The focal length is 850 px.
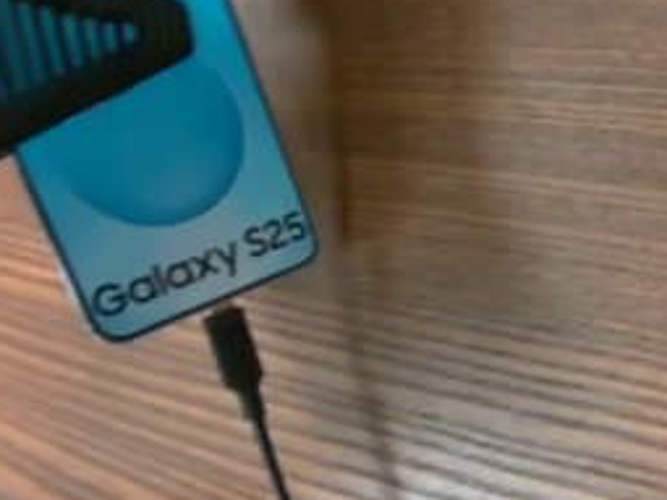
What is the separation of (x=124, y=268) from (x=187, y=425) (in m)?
0.110

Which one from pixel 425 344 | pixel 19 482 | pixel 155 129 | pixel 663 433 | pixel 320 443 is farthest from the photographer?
pixel 19 482

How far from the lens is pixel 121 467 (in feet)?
1.185

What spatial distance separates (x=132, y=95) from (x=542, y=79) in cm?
10.6

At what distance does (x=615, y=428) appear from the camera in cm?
21.9

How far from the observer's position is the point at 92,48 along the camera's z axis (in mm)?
225

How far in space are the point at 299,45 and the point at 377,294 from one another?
81 mm

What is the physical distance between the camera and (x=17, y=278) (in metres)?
0.389

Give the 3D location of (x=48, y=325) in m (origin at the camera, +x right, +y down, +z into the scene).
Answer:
(-0.115, 0.032, 0.380)

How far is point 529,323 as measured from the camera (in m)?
0.233

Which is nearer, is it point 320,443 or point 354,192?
point 354,192

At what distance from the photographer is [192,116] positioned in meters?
0.237

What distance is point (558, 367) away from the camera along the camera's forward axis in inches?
9.00

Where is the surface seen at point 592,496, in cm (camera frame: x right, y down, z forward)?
(7.2, 6.9, 22.7)

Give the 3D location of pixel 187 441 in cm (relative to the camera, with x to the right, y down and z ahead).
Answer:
(-5.3, 7.2, 33.3)

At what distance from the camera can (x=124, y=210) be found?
0.238m

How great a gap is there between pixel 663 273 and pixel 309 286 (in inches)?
4.71

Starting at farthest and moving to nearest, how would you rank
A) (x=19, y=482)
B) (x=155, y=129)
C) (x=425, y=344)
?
(x=19, y=482), (x=425, y=344), (x=155, y=129)

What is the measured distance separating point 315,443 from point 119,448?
0.347ft

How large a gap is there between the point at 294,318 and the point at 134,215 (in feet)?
0.236

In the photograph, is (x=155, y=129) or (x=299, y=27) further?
(x=299, y=27)

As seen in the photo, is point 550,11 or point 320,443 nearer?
point 550,11

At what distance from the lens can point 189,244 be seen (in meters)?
0.242
